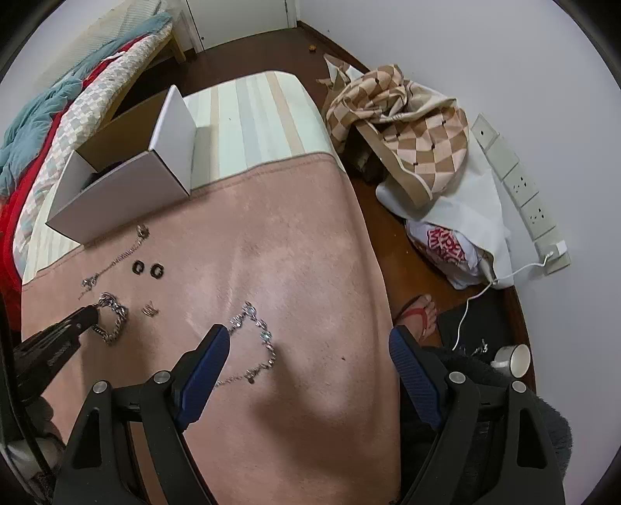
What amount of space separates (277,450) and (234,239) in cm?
16.4

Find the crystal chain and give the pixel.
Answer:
(263,336)

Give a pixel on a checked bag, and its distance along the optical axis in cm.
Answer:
[404, 132], 52.9 cm

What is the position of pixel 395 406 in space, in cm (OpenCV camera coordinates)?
(6.5, 10.7, 14.9)

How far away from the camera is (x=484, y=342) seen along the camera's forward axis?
498 mm

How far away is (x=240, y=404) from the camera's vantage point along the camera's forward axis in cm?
14.4

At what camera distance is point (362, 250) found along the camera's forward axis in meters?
0.185

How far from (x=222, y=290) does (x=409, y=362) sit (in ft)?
0.450

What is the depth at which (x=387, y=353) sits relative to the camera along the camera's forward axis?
16.2 centimetres

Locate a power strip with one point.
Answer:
[520, 186]

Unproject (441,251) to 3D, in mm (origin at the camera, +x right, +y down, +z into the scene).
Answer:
(285, -28, 458)

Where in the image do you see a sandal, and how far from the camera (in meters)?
(420, 312), 0.513 meters

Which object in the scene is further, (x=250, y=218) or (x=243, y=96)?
(x=243, y=96)

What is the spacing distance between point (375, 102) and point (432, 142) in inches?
6.78

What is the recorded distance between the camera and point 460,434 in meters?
0.043

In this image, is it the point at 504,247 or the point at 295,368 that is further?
the point at 504,247

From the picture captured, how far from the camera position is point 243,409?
142 mm

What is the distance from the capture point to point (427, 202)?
0.482 metres

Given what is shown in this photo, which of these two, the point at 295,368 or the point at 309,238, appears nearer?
the point at 295,368

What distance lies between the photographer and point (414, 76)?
58.3cm

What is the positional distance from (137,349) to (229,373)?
9.2cm

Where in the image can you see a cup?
(512, 359)
